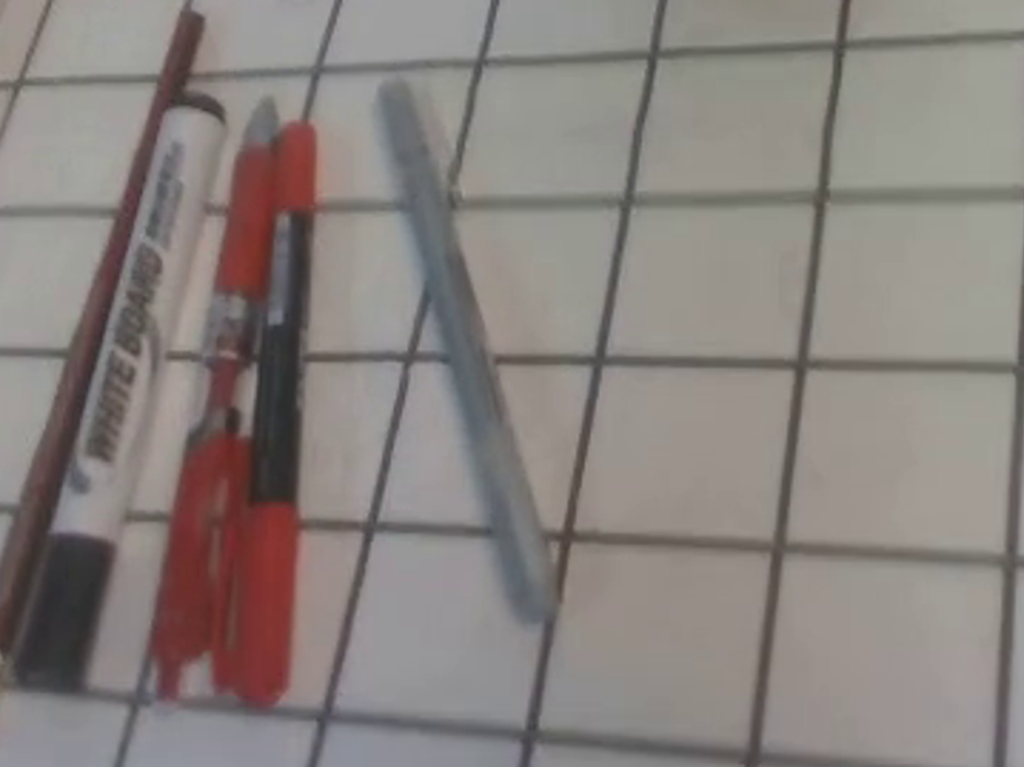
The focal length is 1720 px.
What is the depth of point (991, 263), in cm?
37.0
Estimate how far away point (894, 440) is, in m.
0.358
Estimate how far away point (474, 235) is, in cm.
41.5
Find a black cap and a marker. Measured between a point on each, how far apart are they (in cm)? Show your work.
Black cap: at (58, 634), depth ≈ 38.7 cm
Marker: at (146, 303), depth ≈ 42.0 cm
Difference across the image ≈ 7.2 cm
Depth difference = 42.0 - 38.7 = 3.3 cm
Total distance = sqrt(difference across the image^2 + depth difference^2) = sqrt(7.2^2 + 3.3^2) = 7.9 cm
